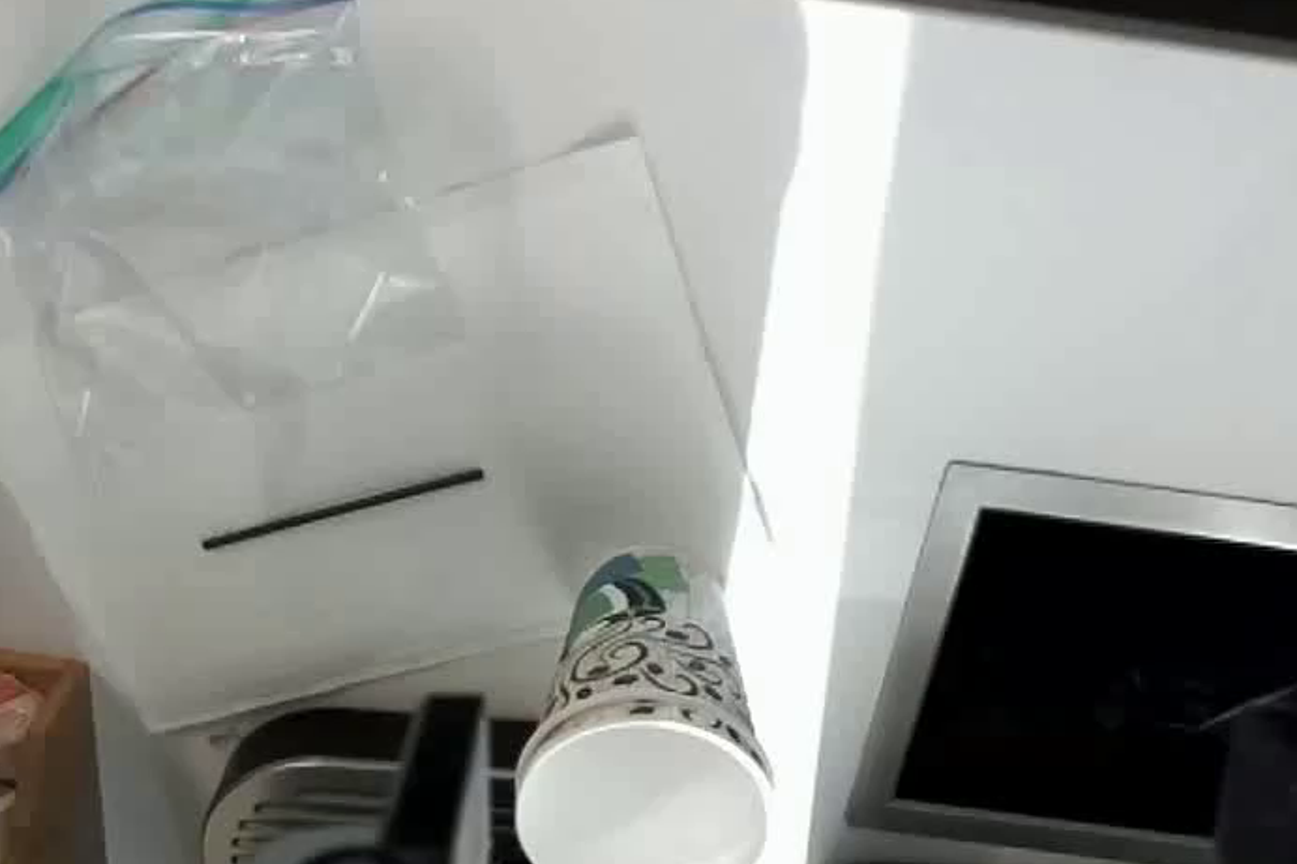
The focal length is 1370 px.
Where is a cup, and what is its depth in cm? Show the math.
Pixel: (640, 810)
Edges: (535, 730), (754, 730)
Apparent size = 754 - 535 = 219 px
Real size ≈ 7.1 cm
Distance from the camera = focal length × real size / apparent size = 1370 × 7.1 / 219 = 44.4 cm
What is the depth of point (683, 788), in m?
0.439
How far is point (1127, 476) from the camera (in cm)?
51.8
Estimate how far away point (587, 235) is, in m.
0.479
